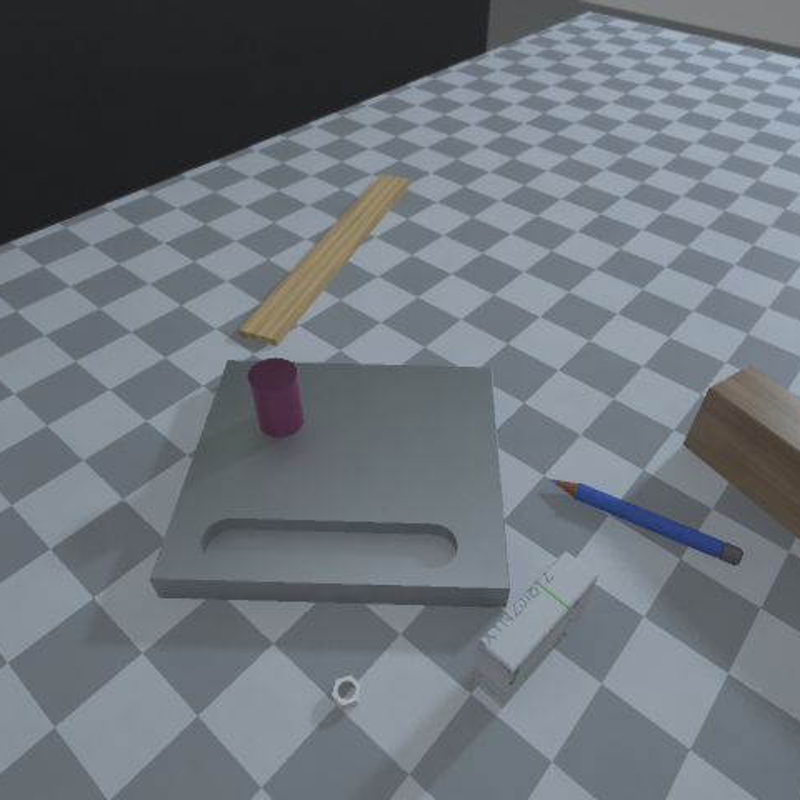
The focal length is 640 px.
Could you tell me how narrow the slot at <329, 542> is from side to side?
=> 2.2 centimeters.
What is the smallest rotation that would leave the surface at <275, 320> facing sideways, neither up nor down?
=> 90 deg.
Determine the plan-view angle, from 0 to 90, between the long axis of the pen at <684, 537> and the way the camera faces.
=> 60 deg.
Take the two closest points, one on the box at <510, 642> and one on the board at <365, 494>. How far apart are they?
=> 0.9 centimeters.
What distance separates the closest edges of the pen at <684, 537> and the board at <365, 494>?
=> 2.5 centimeters.
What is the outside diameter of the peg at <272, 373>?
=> 2.2 centimeters.
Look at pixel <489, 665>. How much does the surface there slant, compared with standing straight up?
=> 0 deg.
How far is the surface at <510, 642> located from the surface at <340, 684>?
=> 6.7 centimeters.
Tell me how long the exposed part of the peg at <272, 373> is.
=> 3.2 centimeters.
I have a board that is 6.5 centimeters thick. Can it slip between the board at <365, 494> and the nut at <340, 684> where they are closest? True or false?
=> False.
